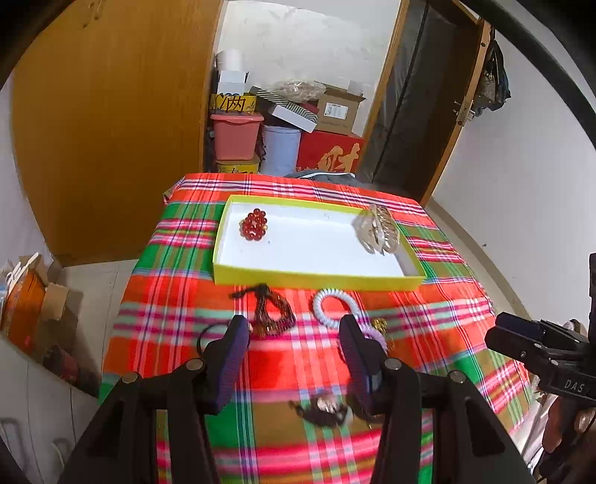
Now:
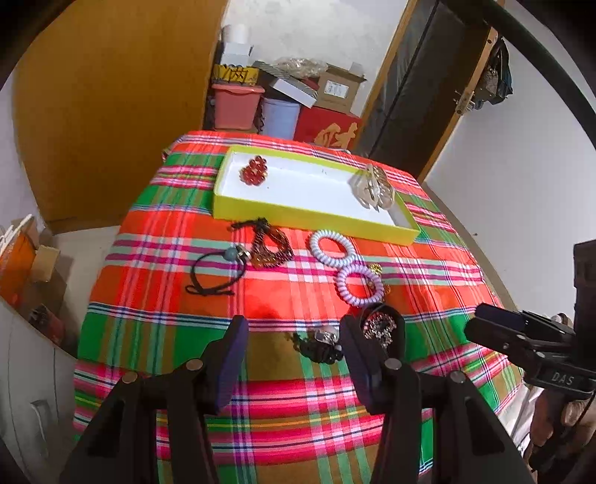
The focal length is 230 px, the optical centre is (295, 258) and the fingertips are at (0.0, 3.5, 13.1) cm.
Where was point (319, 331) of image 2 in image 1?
[322, 399]
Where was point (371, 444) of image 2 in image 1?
out of view
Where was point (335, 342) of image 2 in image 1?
[336, 410]
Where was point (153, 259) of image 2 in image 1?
[159, 331]
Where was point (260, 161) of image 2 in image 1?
[259, 213]
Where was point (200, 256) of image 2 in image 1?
[205, 328]
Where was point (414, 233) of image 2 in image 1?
[421, 278]
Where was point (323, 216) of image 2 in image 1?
[326, 277]
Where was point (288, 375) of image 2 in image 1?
[292, 439]
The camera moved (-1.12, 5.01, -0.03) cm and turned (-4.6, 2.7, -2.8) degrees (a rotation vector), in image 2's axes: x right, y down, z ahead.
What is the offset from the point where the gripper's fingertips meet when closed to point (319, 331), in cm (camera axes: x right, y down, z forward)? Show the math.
Match in image 1: (322, 399)
Lens distortion: too large to triangulate
Estimated depth ≈ 19.0 cm
Right of the camera ≈ 2.1 cm
Down from the camera ≈ 6.3 cm
From the fingertips = (right, down, depth) − fingertips = (2.1, 6.3, 19.0) − (0.0, 3.5, 13.1) = (2.1, 2.8, 5.9) cm
Between the fingers? no
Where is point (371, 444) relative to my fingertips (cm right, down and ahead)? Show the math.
Match in image 1: out of view, so can't triangulate
Estimated depth ≈ 13.2 cm
Right of the camera ≈ 6.2 cm
Down from the camera ≈ 15.1 cm
From the fingertips = (right, down, depth) − fingertips = (6.2, 15.1, 13.2) − (0.0, 3.5, 13.1) = (6.2, 11.6, 0.1) cm
Between the fingers? no
